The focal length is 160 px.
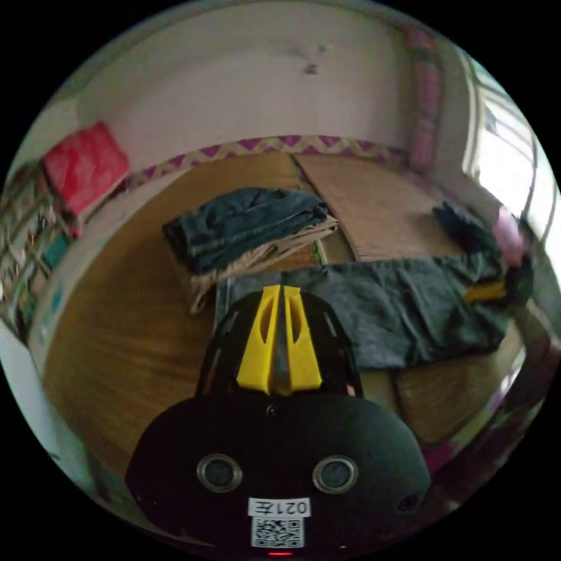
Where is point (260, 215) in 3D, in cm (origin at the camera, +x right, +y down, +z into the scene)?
(-5.4, -16.2, 35.9)

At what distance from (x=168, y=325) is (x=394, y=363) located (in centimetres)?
43.0

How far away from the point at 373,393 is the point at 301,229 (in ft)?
1.285

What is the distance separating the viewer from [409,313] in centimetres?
29.2

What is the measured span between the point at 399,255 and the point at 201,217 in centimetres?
55.5

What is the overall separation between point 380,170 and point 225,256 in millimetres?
1468

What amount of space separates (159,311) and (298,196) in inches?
17.88

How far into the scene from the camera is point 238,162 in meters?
1.111

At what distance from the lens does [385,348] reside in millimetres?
246

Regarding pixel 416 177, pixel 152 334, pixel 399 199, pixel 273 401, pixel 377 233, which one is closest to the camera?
pixel 273 401

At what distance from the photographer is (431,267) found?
37.2 cm

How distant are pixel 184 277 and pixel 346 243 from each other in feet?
1.385

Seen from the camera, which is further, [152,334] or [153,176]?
[153,176]

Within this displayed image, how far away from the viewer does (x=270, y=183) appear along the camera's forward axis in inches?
28.42

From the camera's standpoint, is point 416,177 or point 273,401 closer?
point 273,401

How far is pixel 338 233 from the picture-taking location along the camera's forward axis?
47.6 centimetres

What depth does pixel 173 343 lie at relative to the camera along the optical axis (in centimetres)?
26.1

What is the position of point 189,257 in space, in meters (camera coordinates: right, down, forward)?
(-0.183, -0.055, 0.286)

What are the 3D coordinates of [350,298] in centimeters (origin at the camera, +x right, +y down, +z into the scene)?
(13.0, 2.5, 30.7)

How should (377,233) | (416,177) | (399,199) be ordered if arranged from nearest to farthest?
(377,233) → (399,199) → (416,177)

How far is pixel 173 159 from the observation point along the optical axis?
1.219 metres

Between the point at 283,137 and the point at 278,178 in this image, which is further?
the point at 283,137

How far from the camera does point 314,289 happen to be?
317 mm
